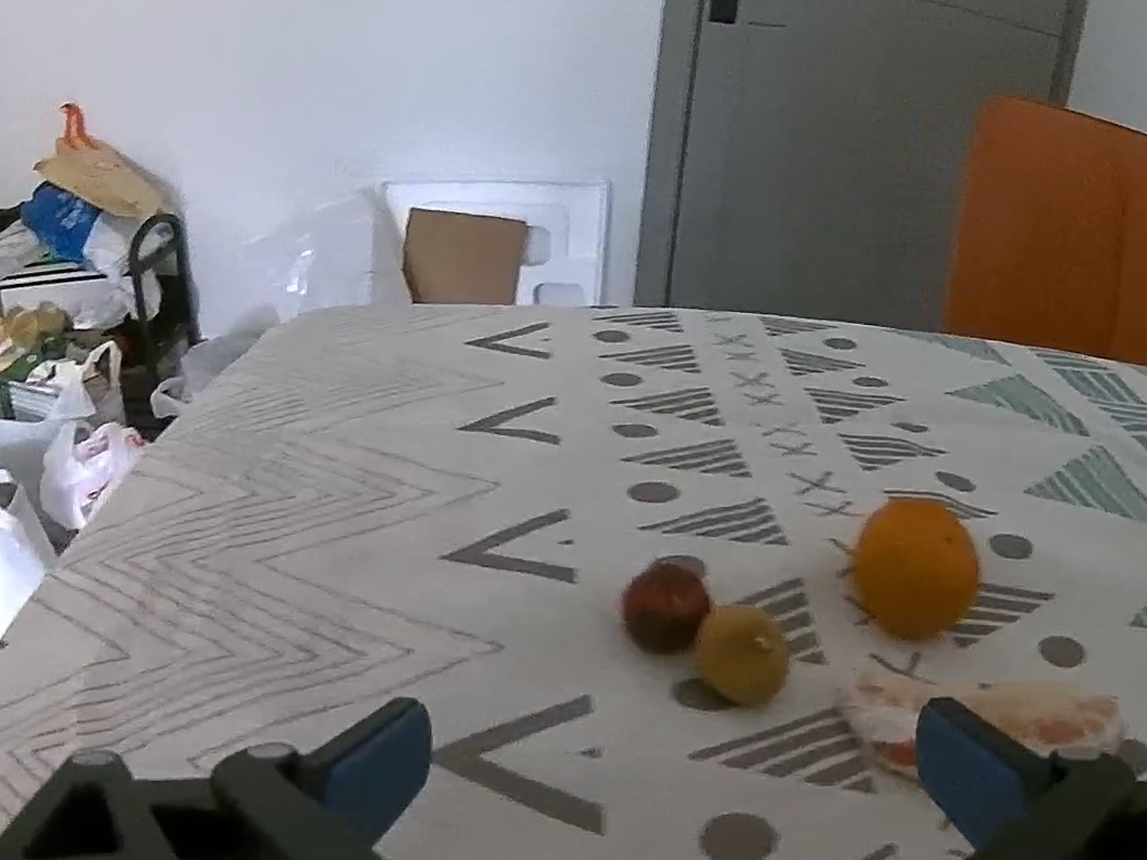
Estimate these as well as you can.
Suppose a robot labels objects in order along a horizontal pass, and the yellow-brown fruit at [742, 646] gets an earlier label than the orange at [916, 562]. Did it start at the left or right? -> left
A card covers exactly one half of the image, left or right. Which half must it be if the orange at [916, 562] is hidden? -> right
